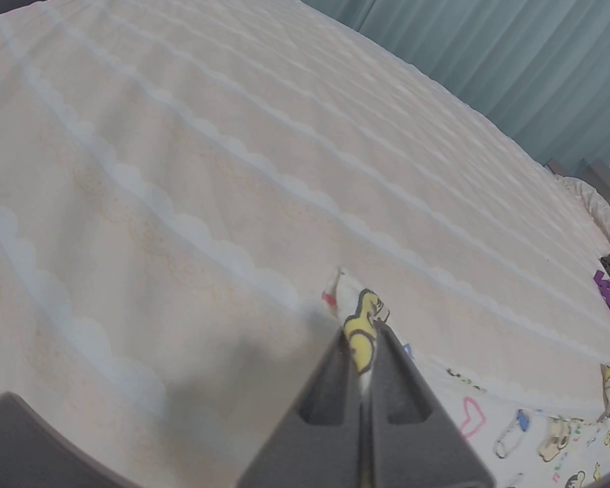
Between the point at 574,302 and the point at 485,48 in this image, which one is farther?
the point at 485,48

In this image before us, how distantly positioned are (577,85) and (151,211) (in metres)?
1.66

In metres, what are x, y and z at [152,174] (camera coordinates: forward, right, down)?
(0.155, -0.099, -0.040)

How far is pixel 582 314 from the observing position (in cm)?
24.3

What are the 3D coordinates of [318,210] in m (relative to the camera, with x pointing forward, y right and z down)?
(0.190, 0.009, -0.024)

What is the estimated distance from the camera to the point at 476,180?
34.4 centimetres

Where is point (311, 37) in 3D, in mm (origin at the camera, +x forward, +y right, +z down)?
(461, -7, -450)

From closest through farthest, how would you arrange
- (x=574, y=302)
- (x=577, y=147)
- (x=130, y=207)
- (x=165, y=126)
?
(x=130, y=207)
(x=165, y=126)
(x=574, y=302)
(x=577, y=147)

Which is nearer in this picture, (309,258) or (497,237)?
(309,258)

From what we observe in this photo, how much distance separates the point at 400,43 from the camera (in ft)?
2.99

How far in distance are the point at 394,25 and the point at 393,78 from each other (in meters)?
0.73

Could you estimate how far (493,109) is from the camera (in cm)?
94.5

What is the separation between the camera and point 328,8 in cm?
91.0

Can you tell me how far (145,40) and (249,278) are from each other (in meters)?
0.32

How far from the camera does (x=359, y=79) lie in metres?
0.40

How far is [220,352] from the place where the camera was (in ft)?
0.39

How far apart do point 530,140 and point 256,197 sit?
1543 millimetres

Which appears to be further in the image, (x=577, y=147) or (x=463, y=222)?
(x=577, y=147)

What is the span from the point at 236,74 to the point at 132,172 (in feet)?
0.61

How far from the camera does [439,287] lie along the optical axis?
0.19 metres

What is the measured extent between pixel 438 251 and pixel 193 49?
0.36m

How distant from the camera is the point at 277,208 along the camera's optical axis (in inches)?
6.97

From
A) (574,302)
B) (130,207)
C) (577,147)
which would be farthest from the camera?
(577,147)
